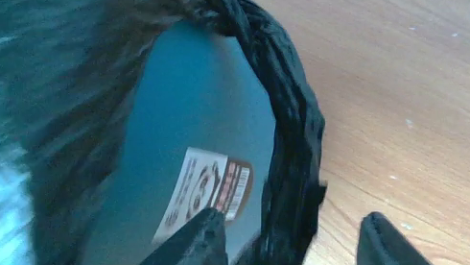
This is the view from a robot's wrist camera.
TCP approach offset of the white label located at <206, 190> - 3.9 cm
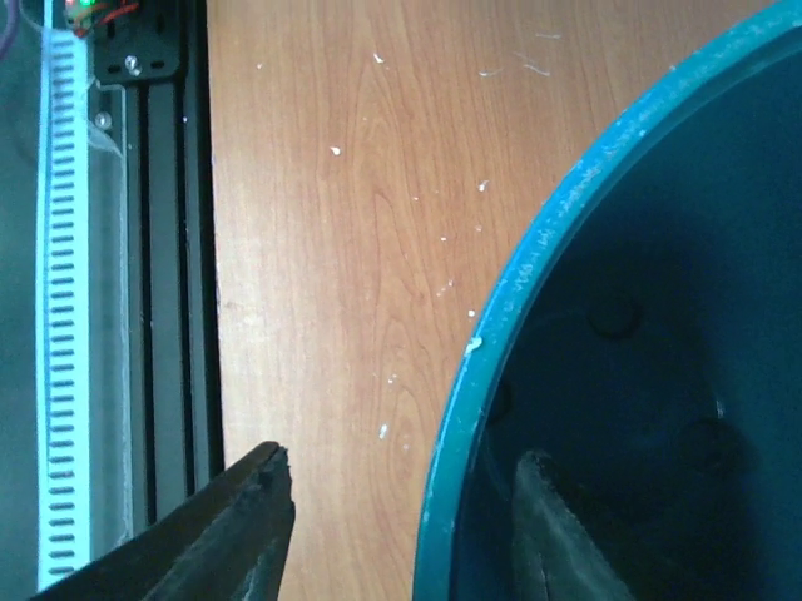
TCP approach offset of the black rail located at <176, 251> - 27.3 cm
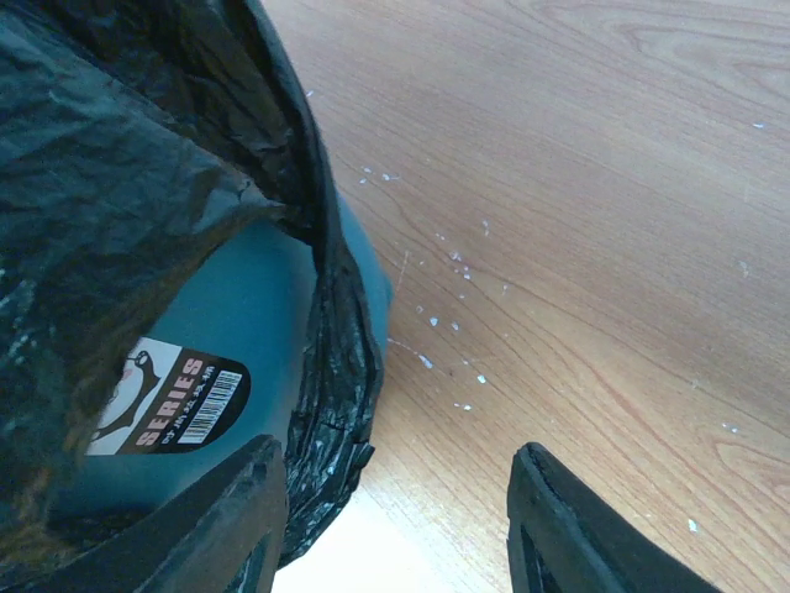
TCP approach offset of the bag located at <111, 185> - 2.5 cm
